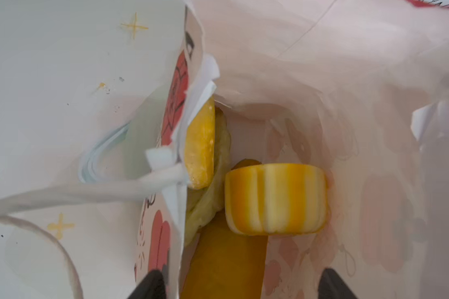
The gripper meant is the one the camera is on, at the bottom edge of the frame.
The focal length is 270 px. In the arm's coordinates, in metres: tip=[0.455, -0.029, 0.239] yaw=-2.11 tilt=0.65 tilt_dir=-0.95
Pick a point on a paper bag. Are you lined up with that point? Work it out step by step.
Paper bag: pixel (322, 42)
Spot straight below the gripper: (185, 203)
Error right in the image ≈ 0.038 m
Error up in the image ≈ 0.089 m
Image right, in the arm's axes = (cos(yaw), sin(yaw)) = (cos(-2.11), sin(-2.11)) = (-0.513, -0.858)
Image up, in the arm's axes = (-sin(yaw), cos(yaw)) = (0.858, -0.513)
Move = error right × image right + error up × image up = 0.038 × (-0.513, -0.858) + 0.089 × (0.858, -0.513) = (0.057, -0.078) m
New position = tip + move = (0.455, -0.029) + (0.057, -0.078) = (0.512, -0.107) m
Length of the move = √(0.057² + (-0.078)²) = 0.097 m
Lined up (within 0.02 m)? 0.097 ≥ 0.02, so no
